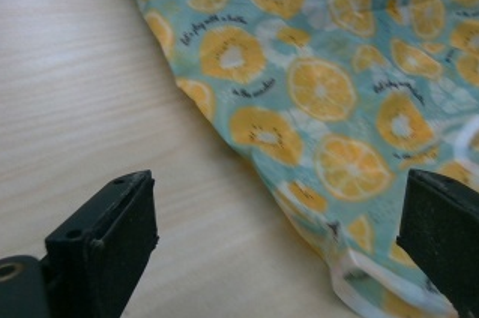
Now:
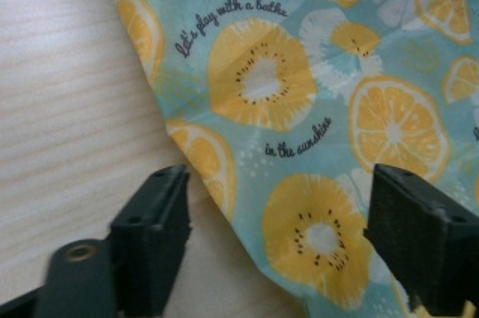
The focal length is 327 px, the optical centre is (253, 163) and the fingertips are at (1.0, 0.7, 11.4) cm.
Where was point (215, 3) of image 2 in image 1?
[203, 18]
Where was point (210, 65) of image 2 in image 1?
[201, 50]
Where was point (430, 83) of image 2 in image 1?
[343, 61]
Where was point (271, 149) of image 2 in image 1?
[236, 91]
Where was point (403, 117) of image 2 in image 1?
[326, 81]
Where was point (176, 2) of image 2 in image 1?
[181, 17]
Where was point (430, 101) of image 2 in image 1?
[344, 71]
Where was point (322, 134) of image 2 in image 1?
[269, 86]
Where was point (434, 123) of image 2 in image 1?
[348, 85]
